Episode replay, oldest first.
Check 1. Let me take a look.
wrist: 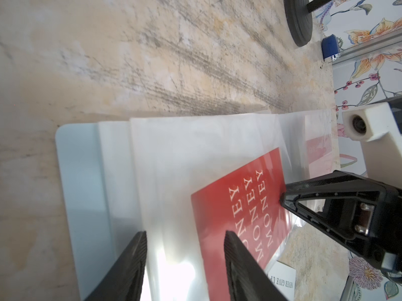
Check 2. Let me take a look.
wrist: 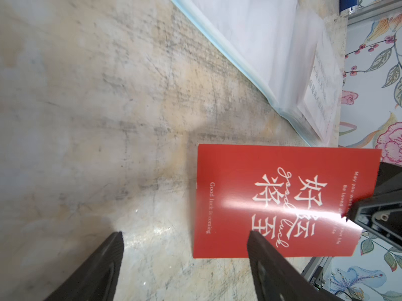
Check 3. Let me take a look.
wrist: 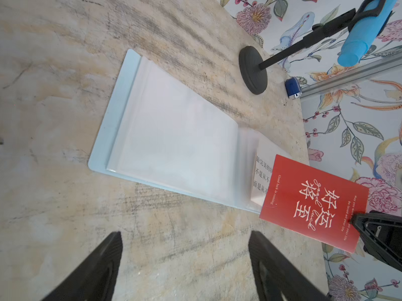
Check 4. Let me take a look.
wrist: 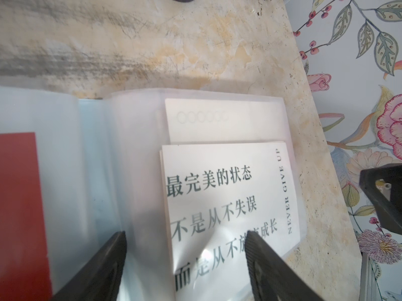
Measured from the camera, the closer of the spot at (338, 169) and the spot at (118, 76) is the spot at (118, 76).
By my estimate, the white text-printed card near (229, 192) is 12 cm from the camera.
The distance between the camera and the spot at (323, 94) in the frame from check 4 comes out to 49 cm.
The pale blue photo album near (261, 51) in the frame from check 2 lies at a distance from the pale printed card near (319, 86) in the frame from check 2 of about 13 cm.
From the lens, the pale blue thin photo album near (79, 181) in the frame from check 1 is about 8 cm away.
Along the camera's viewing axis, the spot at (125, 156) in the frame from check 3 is 18 cm out.
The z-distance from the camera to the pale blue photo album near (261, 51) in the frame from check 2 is 19 cm.
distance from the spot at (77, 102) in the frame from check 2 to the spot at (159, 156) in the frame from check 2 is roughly 6 cm
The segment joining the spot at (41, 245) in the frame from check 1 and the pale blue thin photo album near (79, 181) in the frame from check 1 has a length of 3 cm.
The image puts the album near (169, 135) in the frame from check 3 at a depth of 23 cm.
